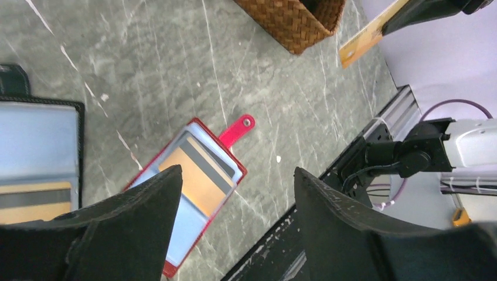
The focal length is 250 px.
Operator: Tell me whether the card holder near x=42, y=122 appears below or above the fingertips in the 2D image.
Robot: above
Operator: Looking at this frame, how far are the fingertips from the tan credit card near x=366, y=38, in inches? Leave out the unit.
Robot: 7.4
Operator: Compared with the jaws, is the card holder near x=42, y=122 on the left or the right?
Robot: left
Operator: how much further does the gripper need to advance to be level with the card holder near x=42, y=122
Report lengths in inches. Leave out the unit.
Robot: 3.0
